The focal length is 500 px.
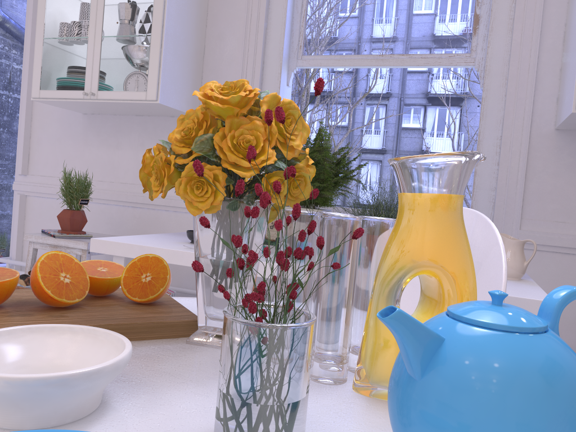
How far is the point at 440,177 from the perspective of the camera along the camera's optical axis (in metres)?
0.51

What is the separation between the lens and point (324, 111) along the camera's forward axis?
602 centimetres

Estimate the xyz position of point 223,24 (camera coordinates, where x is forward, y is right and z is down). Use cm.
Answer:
(276, -36, -106)

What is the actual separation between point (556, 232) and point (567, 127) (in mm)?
453

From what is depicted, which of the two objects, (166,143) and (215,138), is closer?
(215,138)

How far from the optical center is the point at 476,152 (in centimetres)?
51

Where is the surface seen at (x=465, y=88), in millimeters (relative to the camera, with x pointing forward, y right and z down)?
(5480, 1950, -1406)

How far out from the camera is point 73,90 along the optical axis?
2.61 m

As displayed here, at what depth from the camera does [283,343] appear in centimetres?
37

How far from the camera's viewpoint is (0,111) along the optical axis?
4.00 meters

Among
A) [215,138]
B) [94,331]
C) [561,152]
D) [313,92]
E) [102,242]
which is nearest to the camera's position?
[94,331]

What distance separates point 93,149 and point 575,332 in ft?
9.05

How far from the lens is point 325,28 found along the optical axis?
2.71 metres

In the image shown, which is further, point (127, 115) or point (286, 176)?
point (127, 115)

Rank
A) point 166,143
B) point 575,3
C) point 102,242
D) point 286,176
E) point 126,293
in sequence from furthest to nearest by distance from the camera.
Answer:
point 575,3 → point 102,242 → point 126,293 → point 166,143 → point 286,176

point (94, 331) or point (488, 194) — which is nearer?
point (94, 331)

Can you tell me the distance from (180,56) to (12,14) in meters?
2.31

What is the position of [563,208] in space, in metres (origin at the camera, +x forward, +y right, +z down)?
(2.20, 1.22, -0.03)

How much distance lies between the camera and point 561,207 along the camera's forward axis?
220 cm

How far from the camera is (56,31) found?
265 cm

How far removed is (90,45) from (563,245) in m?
2.48

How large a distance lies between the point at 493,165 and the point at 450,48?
64 centimetres

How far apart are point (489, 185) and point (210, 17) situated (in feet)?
5.70
